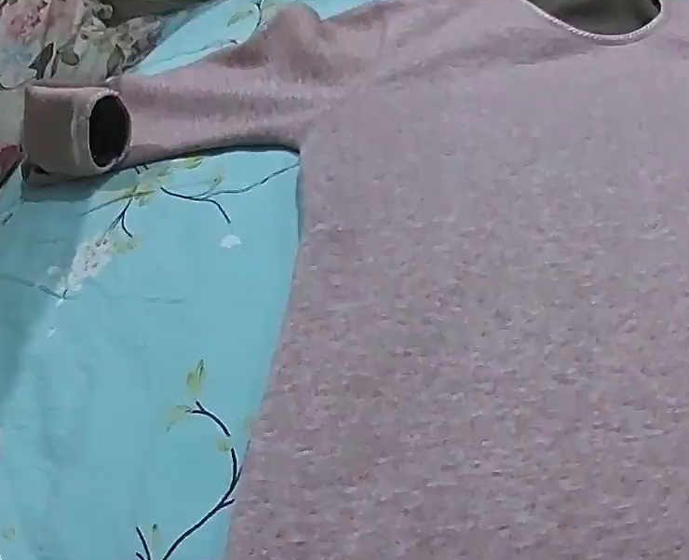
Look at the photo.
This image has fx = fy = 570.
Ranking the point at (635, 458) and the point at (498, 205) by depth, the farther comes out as the point at (498, 205).
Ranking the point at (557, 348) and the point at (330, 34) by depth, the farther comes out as the point at (330, 34).
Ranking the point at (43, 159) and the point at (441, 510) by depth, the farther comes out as the point at (43, 159).
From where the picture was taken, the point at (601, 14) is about 18 in away.
